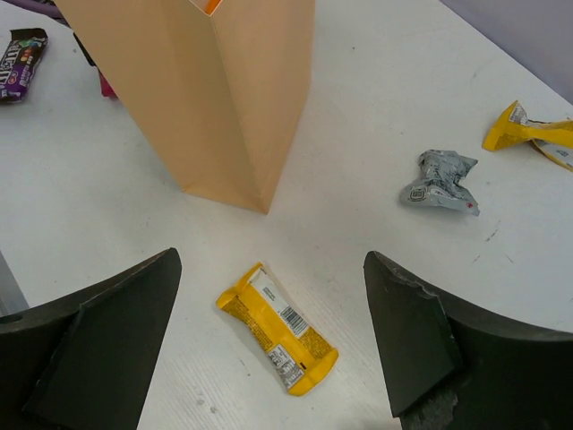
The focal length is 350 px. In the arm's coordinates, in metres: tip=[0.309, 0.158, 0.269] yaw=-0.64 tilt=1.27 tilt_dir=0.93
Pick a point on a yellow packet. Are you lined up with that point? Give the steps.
Yellow packet: pixel (303, 357)
Spot straight below the gripper: (278, 319)
Error right in the image ≈ 0.025 m
Error up in the image ≈ -0.036 m
Image right, in the arm's axes = (cos(yaw), sin(yaw)) = (cos(-0.64), sin(-0.64)) = (0.802, -0.597)
Image up, in the arm's axes = (-sin(yaw), cos(yaw)) = (0.597, 0.802)
Move = error right × image right + error up × image up = 0.025 × (0.802, -0.597) + (-0.036) × (0.597, 0.802) = (-0.001, -0.044) m
Goal = tip + move = (0.309, 0.158) + (-0.001, -0.044) = (0.308, 0.114) m
Distance to move = √((-0.001)² + (-0.044)²) = 0.044 m
Lined up (within 0.02 m)? 0.044 ≥ 0.02, so no
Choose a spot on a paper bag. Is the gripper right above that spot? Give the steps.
Paper bag: pixel (211, 85)
Spot straight below the gripper: (278, 319)
Error right in the image ≈ -0.044 m
Error up in the image ≈ 0.127 m
Image right, in the arm's axes = (cos(yaw), sin(yaw)) = (cos(-0.64), sin(-0.64)) = (0.802, -0.597)
Image up, in the arm's axes = (-sin(yaw), cos(yaw)) = (0.597, 0.802)
Move = error right × image right + error up × image up = -0.044 × (0.802, -0.597) + 0.127 × (0.597, 0.802) = (0.041, 0.128) m
Goal = tip + move = (0.309, 0.158) + (0.041, 0.128) = (0.350, 0.286) m
Distance to move = √(0.041² + 0.128²) = 0.134 m
Lined up (within 0.02 m)? 0.134 ≥ 0.02, so no
